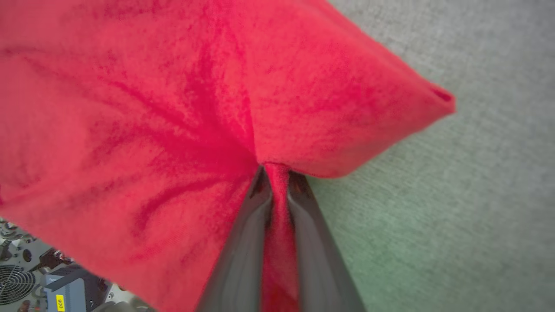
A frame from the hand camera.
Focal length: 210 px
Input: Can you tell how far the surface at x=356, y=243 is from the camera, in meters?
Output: 0.091
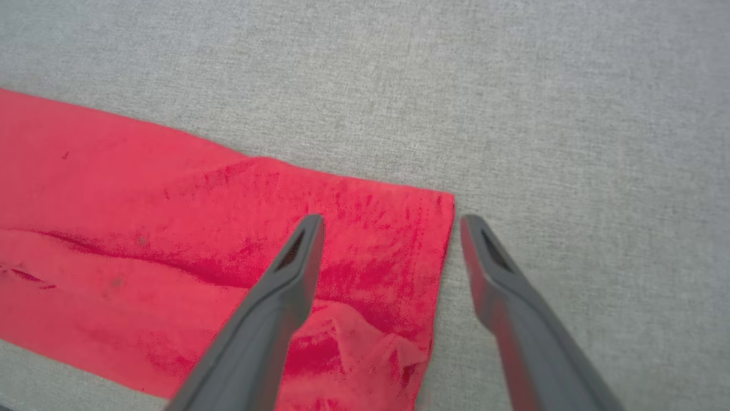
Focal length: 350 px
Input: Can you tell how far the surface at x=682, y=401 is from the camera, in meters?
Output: 0.140
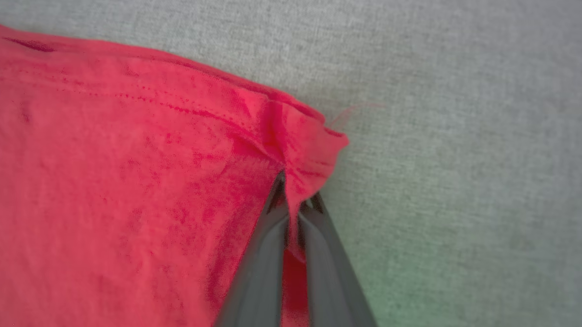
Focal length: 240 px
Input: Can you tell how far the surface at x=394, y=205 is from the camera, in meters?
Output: 0.108
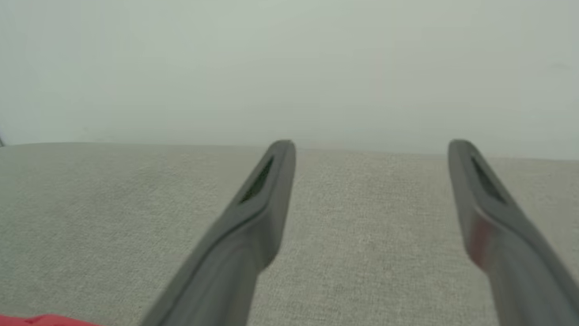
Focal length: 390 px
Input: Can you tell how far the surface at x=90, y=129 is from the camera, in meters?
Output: 0.926
